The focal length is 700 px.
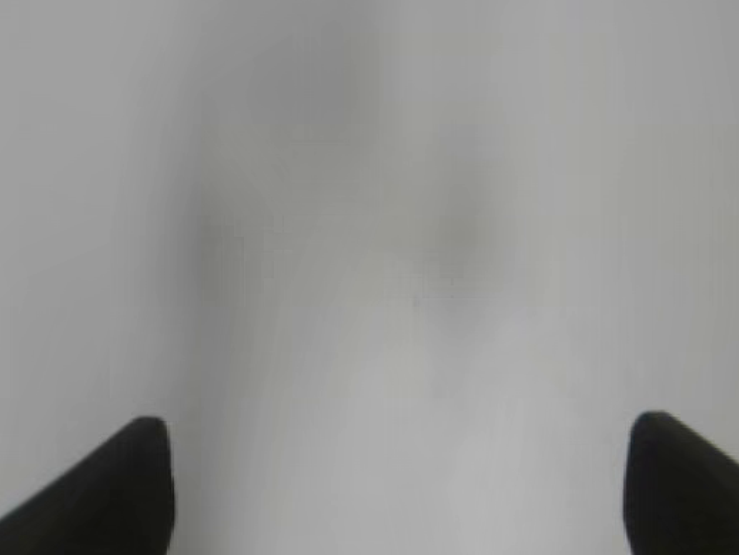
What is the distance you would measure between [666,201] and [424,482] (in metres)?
0.165

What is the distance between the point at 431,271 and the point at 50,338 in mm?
180

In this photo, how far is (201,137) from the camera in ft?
1.060

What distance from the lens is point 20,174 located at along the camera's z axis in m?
0.332

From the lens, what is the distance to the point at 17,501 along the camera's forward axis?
1.112ft

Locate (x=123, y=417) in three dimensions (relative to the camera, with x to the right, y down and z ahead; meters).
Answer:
(-0.114, 0.065, 0.332)

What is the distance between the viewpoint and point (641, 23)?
11.94 inches

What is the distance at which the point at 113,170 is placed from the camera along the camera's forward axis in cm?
32.8

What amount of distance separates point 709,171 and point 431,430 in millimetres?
167

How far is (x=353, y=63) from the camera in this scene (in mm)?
316

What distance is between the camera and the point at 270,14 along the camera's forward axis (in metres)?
0.319

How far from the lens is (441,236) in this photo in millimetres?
314

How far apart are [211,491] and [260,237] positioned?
0.120 meters

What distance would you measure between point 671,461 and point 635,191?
22.6 centimetres

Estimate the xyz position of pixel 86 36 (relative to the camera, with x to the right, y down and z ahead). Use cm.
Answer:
(-13.1, -11.2, 32.7)

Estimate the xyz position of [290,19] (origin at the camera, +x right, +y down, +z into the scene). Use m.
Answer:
(-0.036, -0.117, 0.318)

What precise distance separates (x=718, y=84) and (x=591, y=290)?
0.340 feet

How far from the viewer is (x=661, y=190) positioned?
0.305m
